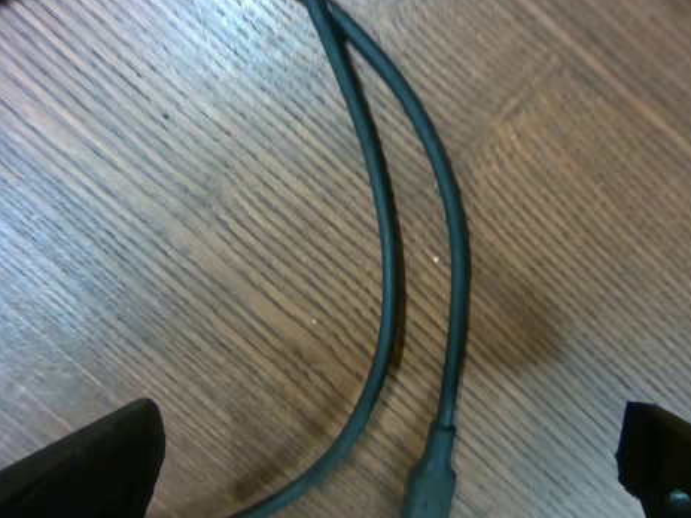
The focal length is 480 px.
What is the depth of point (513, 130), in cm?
11.1
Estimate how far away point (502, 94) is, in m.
0.110
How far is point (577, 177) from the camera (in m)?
0.112
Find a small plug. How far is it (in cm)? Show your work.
Pixel: (431, 483)
Edges: (413, 468), (454, 477)
Size in pixels = √((454 - 413)² + (477 - 468)²) = 42 px
Real size ≈ 1.0 cm
Depth = focal length · real size / size in pixels = 480 · 1.0 / 42 = 11.4 cm
